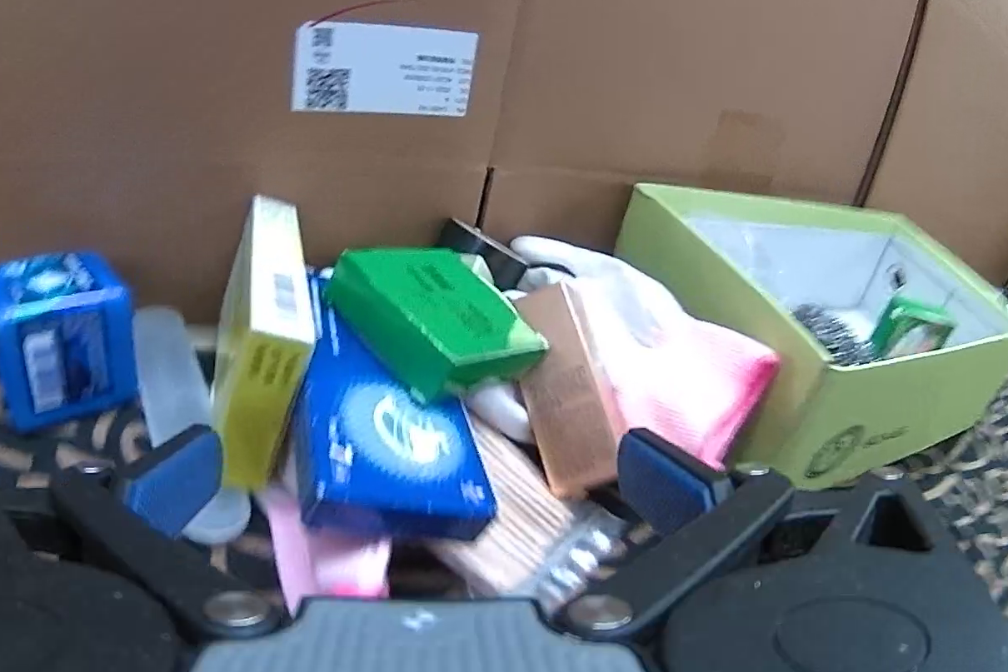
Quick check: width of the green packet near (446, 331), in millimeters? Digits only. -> 65
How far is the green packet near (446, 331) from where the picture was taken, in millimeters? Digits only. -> 204
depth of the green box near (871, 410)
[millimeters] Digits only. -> 221
